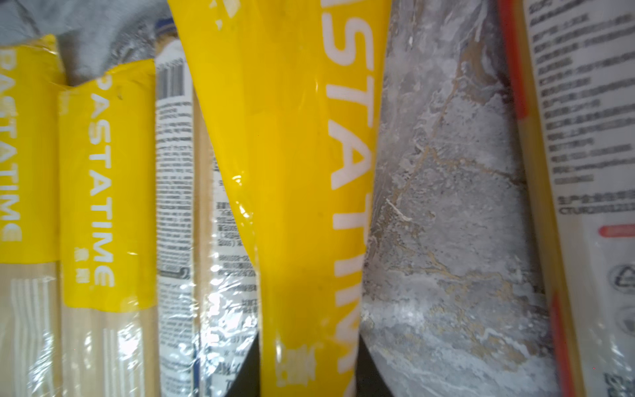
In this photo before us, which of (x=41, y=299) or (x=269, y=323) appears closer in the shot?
(x=269, y=323)

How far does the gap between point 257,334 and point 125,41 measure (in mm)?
212

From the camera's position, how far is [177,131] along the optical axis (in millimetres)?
129

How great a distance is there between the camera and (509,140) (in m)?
0.112

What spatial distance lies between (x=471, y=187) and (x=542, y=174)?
2.6 cm

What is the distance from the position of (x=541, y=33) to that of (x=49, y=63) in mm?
295

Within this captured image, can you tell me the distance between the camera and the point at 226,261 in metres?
0.122

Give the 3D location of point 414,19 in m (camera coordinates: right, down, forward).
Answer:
(0.062, -0.090, 0.121)

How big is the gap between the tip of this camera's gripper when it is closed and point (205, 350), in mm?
70

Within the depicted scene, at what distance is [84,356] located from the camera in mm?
147

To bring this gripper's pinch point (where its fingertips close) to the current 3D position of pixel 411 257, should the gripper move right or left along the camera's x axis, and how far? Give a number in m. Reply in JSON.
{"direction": "right", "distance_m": 0.063}

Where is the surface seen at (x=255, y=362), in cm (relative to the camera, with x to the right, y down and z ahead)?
(-1.3, 4.5, 6.4)

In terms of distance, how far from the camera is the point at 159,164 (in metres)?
0.135

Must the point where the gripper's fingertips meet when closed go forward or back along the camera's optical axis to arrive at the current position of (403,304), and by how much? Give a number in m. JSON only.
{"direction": "forward", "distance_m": 0.032}

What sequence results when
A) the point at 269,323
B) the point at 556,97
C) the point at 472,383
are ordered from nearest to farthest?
1. the point at 269,323
2. the point at 556,97
3. the point at 472,383

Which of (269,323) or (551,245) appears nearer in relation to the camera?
(269,323)

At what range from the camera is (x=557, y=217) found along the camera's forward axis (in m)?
0.095

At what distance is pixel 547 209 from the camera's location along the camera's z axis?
9.8 centimetres

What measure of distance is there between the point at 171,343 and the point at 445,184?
17.9 centimetres

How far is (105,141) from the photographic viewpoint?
0.451 feet

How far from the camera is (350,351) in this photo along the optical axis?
0.180 ft

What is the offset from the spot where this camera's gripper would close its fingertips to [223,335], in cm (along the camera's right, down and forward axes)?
(-4.3, 2.3, 3.0)

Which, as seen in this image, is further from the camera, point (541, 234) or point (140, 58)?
point (140, 58)

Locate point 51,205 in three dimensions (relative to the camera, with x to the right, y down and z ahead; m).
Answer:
(-0.186, 0.007, 0.164)

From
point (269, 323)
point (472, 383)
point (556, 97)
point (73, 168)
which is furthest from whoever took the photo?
point (73, 168)

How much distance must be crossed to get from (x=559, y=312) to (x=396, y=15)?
157 mm

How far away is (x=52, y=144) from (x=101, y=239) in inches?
3.40
